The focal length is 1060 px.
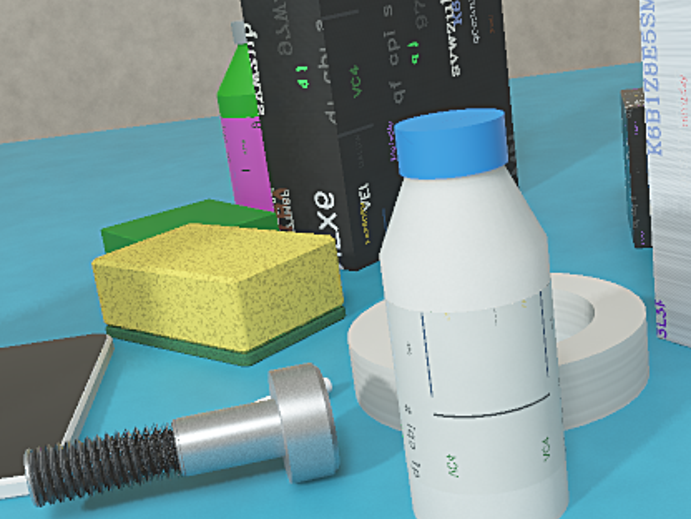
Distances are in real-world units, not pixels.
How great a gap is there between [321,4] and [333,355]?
0.614 ft

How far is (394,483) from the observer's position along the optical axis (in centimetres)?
34.4

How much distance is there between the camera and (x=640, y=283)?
49.7 cm

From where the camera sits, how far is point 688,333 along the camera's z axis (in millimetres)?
415

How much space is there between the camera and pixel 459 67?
631 mm

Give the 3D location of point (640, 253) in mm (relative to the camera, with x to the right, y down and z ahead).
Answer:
(148, -3, 540)

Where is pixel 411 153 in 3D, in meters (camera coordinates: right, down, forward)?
(0.018, -0.028, 0.287)

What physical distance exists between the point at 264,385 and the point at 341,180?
0.159m

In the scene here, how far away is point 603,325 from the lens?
387 mm

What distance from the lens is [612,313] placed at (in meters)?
0.397

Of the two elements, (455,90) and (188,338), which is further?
(455,90)

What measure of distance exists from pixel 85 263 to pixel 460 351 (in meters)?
0.440

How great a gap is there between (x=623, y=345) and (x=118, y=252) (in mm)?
261

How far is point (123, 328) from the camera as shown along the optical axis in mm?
518

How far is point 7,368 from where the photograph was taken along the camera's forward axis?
478 mm
